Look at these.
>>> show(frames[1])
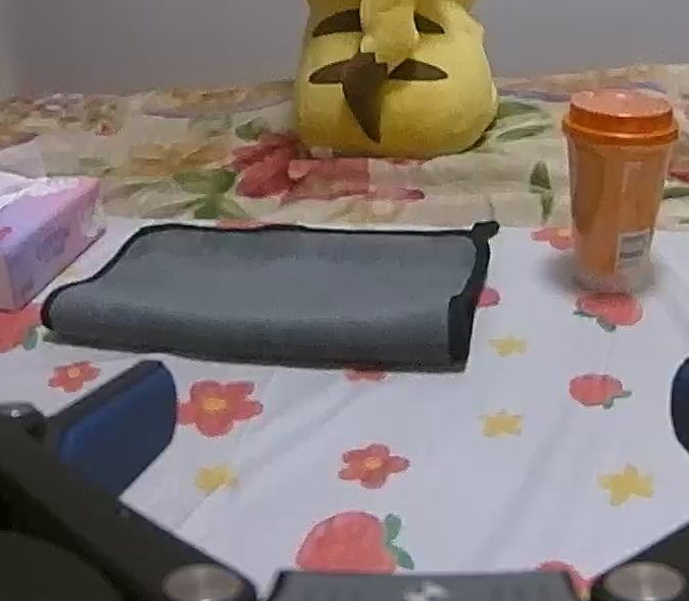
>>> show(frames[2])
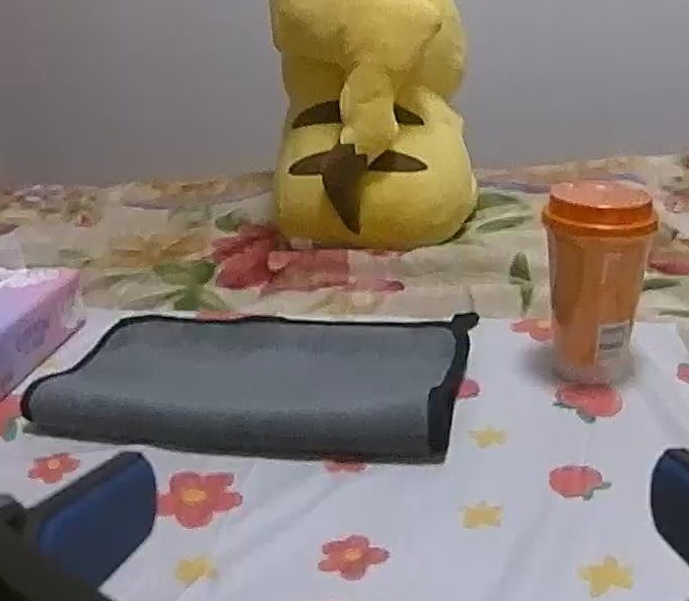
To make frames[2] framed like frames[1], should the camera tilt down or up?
Down.
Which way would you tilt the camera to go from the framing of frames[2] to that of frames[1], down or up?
Down.
